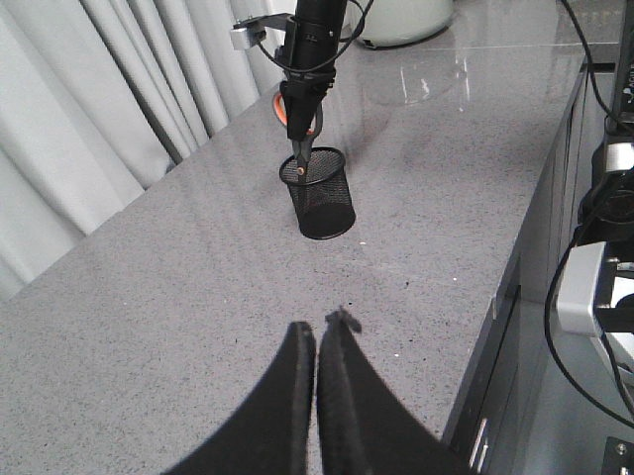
How much distance separates the camera from the spot at pixel [51, 164]? (in m) Answer in JSON.
=> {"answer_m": 0.725}
Which one is more distant from the lens: the spot at pixel [216, 386] or the spot at pixel [320, 184]? Answer in JSON.
=> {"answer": "spot at pixel [320, 184]"}
Quick one: depth of the spot at pixel [189, 436]? (in m) Answer in JSON.
=> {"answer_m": 0.470}
How far into the scene is the spot at pixel [308, 58], counting from the camera? (in m) Answer in JSON.
=> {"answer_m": 0.546}
Is the spot at pixel [106, 250] less than 1 meter out from the lens? Answer in JSON.
=> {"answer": true}
At what distance from the camera does the spot at pixel [87, 343] appear? (in m) Answer in JSON.
=> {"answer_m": 0.600}
Using depth, how far is the spot at pixel [189, 436] from the spot at pixel [106, 250]? (in m) Answer in JSON.
=> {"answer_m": 0.378}
